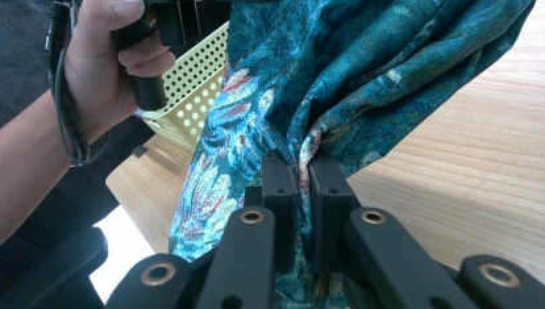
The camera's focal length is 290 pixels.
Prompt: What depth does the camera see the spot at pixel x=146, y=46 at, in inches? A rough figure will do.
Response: Depth: 8in.

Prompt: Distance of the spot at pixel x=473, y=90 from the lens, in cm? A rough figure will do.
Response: That's 27cm.

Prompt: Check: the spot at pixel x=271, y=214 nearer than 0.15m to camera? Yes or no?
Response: Yes.

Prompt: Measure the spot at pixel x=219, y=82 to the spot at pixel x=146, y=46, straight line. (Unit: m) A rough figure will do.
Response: About 0.18m.

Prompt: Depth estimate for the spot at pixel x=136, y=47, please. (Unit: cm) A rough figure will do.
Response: The camera is 21cm from the spot at pixel x=136, y=47.

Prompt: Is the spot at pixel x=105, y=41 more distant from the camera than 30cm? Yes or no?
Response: No.

